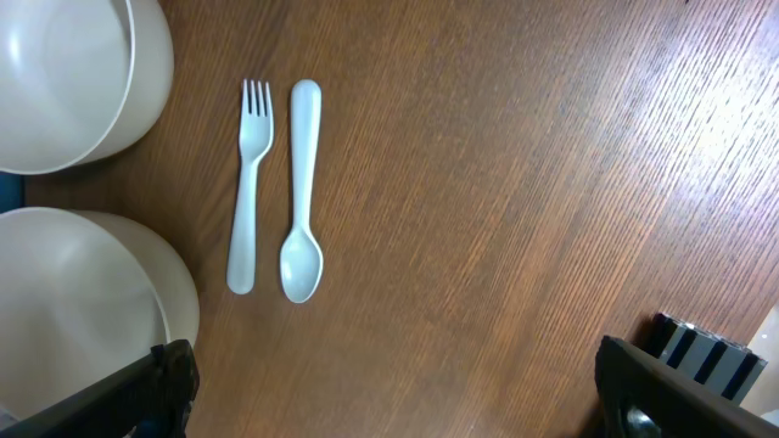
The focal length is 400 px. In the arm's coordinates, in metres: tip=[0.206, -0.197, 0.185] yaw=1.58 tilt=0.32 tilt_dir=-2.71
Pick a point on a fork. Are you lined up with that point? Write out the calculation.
Fork: pixel (256, 138)
Going straight down, the gripper lands at: (423, 228)
Gap right in the picture ~ -0.123 m
Gap up in the picture ~ 0.065 m
Picture right, in the arm's axes = (cos(yaw), sin(yaw)) = (cos(1.58), sin(1.58)) = (-0.009, 1.000)
Picture up, in the arm's axes = (-sin(yaw), cos(yaw)) = (-1.000, -0.009)
Move = gap right * picture right + gap up * picture up = -0.123 * (-0.009, 1.000) + 0.065 * (-1.000, -0.009) = (-0.064, -0.124) m
New position = tip + move = (0.206, -0.197) + (-0.064, -0.124) = (0.142, -0.321) m
Length of the move = sqrt((-0.064)**2 + (-0.124)**2) = 0.140 m
Lined up (within 0.02 m)? 0.140 >= 0.02, so no
